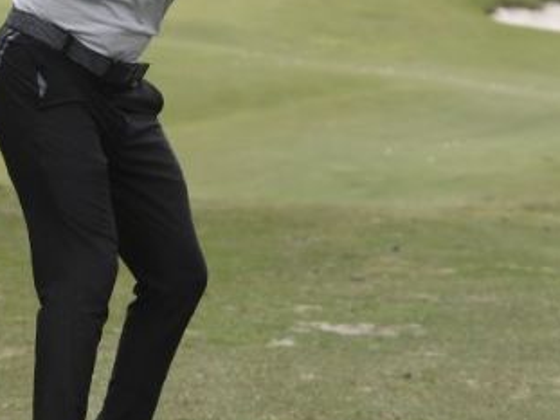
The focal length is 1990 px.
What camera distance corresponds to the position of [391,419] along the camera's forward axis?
8803 mm

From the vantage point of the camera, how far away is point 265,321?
11838 mm

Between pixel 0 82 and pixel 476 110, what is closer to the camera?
pixel 0 82

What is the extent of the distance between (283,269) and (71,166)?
27.8ft

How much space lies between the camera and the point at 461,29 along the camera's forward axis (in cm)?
4519

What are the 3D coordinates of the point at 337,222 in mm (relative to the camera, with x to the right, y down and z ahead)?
(523, 114, 18137)

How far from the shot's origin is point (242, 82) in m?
34.5

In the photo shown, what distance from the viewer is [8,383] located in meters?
9.20

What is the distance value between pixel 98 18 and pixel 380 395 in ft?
12.0

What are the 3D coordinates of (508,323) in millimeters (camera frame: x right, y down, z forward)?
(1412, 702, 12307)

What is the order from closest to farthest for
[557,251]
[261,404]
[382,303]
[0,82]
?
1. [0,82]
2. [261,404]
3. [382,303]
4. [557,251]

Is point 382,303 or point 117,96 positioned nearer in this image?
point 117,96

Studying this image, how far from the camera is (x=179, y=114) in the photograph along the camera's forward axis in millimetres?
32417

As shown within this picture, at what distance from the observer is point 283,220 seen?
1823 centimetres

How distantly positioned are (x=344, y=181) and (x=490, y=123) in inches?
236

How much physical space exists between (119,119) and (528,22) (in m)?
42.0

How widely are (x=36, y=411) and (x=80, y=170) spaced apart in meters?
0.78

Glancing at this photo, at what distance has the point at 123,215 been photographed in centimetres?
669

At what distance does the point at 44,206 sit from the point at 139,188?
37 cm

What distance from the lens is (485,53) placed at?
42.8 meters

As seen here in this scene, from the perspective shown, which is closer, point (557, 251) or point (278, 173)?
point (557, 251)

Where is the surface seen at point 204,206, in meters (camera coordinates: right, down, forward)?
(-0.75, -0.04, 19.98)

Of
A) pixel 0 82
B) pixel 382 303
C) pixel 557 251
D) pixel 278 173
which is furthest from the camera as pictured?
pixel 278 173
